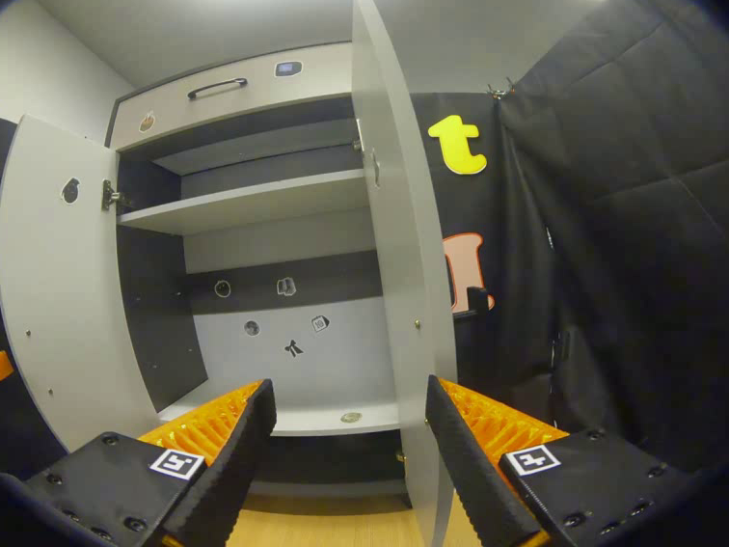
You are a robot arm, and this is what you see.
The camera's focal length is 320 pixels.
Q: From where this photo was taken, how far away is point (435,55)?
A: From where the picture was taken, point (435,55) is about 0.979 metres away.
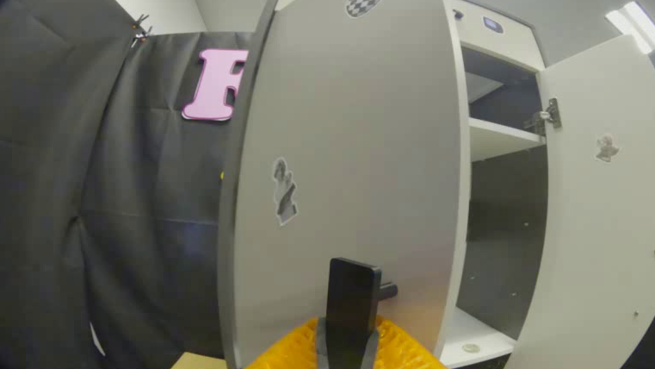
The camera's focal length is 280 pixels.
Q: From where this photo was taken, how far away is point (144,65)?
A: From where the picture was taken, point (144,65) is about 0.341 metres away.
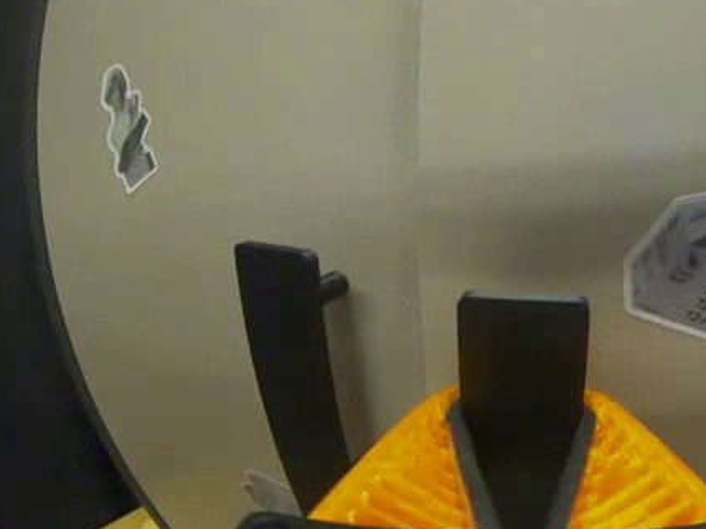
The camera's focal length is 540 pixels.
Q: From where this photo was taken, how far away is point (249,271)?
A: From where the picture was taken, point (249,271) is about 0.159 metres away.
